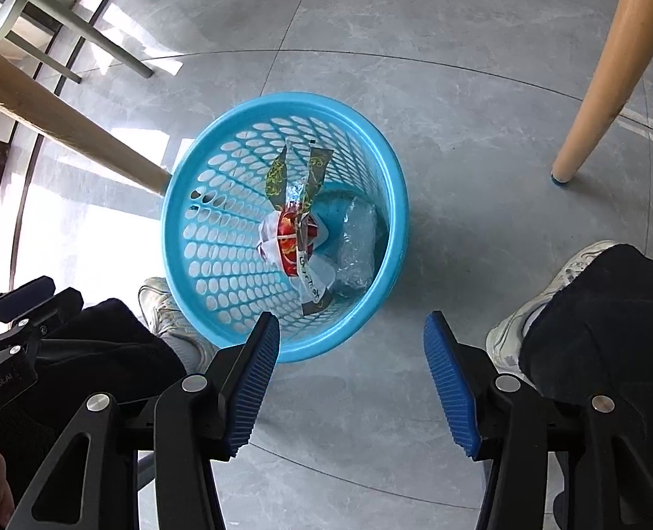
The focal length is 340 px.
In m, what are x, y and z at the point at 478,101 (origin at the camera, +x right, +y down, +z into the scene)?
(0.254, -0.273, 0.489)

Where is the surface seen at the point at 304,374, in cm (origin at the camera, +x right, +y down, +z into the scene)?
(-3.8, 18.5, 55.7)

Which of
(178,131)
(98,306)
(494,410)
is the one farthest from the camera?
(178,131)

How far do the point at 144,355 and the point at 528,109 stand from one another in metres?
0.712

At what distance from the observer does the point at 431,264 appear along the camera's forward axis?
50.6 centimetres

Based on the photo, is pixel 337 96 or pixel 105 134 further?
pixel 337 96

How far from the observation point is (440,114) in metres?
0.507

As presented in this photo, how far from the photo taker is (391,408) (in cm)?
51.4

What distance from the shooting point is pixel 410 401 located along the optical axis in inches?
19.93

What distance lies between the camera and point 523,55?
1.518 feet

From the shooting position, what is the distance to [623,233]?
410mm

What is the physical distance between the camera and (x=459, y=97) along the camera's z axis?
0.498m

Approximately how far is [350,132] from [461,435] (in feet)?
0.962

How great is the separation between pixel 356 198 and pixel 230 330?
293mm

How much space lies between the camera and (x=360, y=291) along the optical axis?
1.539ft

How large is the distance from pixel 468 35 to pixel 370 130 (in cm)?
43.3

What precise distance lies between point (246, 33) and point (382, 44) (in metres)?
0.322

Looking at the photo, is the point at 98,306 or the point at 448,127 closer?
the point at 98,306

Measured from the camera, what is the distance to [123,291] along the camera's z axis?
2.244 feet

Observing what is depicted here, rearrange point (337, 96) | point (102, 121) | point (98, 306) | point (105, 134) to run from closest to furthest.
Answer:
point (105, 134) → point (98, 306) → point (337, 96) → point (102, 121)

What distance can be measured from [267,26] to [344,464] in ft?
2.929

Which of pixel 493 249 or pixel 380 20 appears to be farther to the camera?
pixel 380 20

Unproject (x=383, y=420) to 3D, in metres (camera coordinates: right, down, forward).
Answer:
(0.089, 0.258, 0.517)
